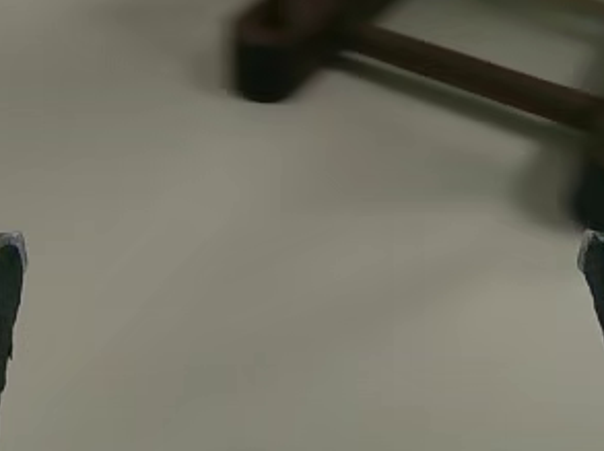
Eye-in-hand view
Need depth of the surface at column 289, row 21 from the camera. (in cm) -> About 23.3 cm
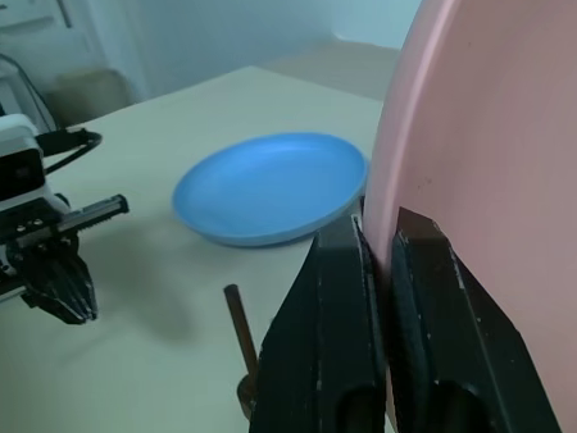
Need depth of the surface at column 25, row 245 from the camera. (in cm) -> About 32.1 cm
